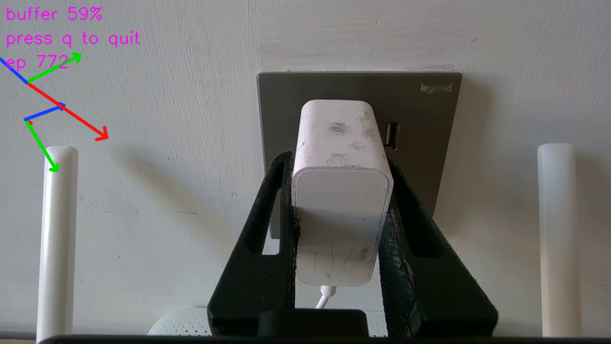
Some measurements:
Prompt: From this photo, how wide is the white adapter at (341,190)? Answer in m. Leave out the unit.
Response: 0.029

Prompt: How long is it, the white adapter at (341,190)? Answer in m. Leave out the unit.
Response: 0.070

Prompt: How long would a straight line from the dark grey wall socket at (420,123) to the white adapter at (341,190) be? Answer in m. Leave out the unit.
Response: 0.063

